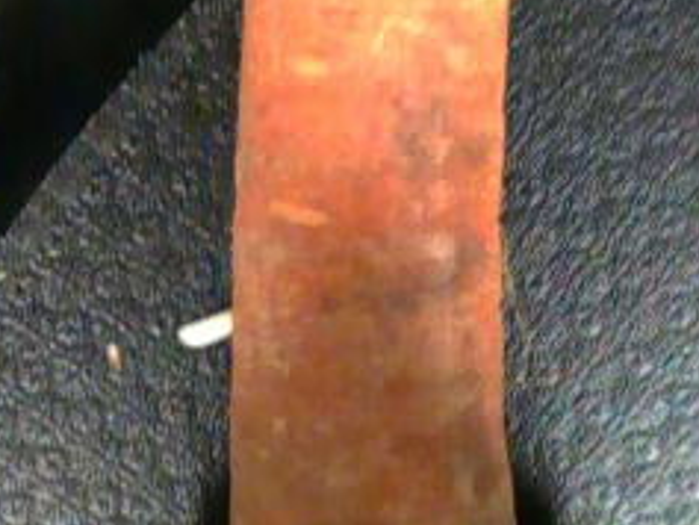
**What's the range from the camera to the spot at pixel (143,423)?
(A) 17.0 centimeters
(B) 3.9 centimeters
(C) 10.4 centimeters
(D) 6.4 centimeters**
C

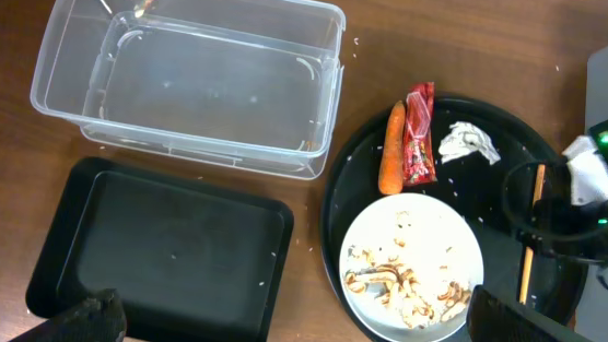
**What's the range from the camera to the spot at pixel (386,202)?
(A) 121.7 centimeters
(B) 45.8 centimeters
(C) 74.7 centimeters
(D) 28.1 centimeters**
B

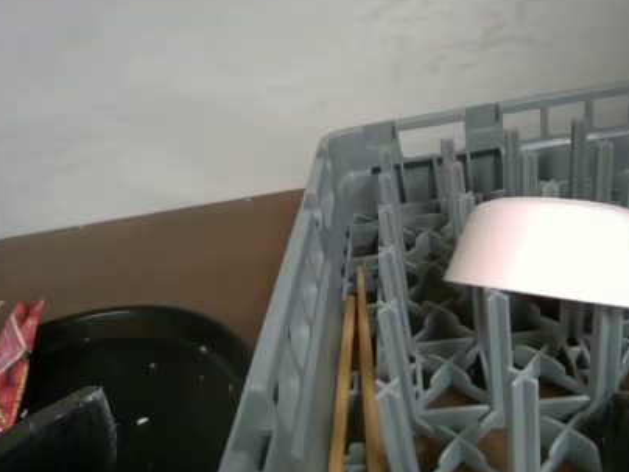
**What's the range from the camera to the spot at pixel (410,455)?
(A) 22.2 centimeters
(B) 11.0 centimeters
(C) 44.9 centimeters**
A

